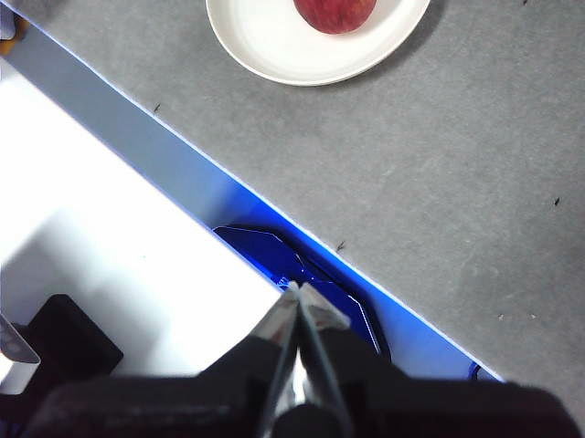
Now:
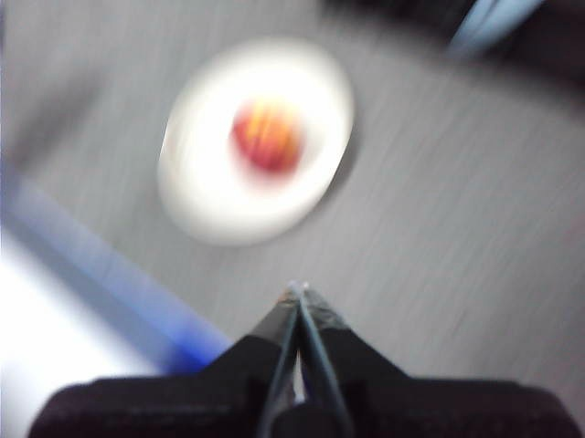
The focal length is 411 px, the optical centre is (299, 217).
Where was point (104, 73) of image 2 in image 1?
out of view
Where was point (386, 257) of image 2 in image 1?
[480, 120]
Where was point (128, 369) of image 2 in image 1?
[184, 221]
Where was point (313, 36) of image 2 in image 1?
out of view
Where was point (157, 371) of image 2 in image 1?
[214, 226]
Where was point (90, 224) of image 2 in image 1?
[135, 61]
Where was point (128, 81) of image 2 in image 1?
out of view
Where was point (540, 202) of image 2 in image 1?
out of view
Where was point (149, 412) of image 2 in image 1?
on the gripper
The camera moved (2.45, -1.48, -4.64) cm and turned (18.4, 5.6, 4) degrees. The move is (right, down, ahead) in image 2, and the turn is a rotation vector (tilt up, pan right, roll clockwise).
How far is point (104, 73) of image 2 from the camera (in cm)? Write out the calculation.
In image 1: out of view, so can't triangulate
Depth by eye ≈ 56.7 cm
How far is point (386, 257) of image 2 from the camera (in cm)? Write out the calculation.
In image 1: (480, 120)
Lens distortion: small
Corrected for the turn = (480, 120) rotated by (-18.4, -5.6, -4) degrees = (427, 245)
Disparity in x = 427 - 386 = 41 px
Pixels from centre = 427 - 299 = 128 px
Depth = (focal length * move right - pixels from centre * move ahead) / disparity = (411 * 2.45 - 128 * (-4.64)) / 41 = (1006.95 - (-593.92)) / 41 = 1600.87 / 41 = 39.0 cm
